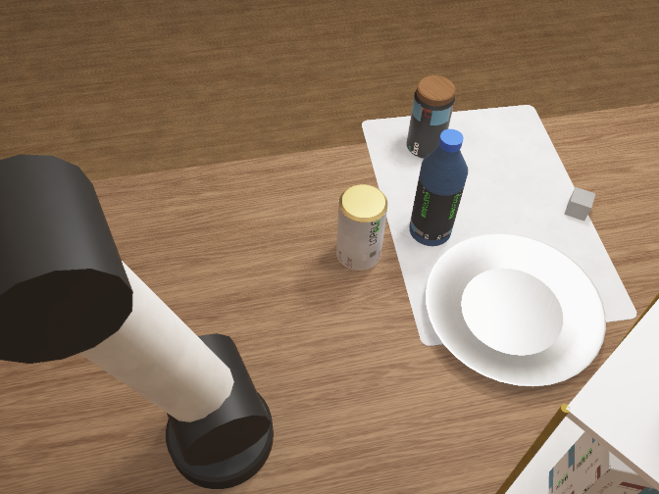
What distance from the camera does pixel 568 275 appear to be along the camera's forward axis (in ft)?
3.172

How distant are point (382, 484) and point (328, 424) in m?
0.098

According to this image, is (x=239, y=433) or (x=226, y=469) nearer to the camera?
(x=239, y=433)

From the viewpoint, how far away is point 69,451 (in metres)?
0.813

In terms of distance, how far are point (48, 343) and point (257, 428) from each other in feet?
1.054

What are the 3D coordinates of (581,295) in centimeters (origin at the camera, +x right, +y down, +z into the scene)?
(35.4, 6.8, 94.8)

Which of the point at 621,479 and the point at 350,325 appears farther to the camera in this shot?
the point at 350,325

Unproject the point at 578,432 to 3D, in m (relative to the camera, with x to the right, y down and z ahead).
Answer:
(0.307, 0.230, 0.833)

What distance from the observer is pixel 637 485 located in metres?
0.624

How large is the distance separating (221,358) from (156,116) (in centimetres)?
175.1

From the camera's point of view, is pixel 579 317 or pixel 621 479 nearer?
pixel 621 479

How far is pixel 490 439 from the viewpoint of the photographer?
0.835 metres

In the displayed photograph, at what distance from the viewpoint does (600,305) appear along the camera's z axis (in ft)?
3.057

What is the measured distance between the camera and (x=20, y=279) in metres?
0.391

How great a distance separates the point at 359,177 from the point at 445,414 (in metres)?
0.413

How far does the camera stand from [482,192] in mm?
1076

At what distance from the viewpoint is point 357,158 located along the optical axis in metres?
1.116
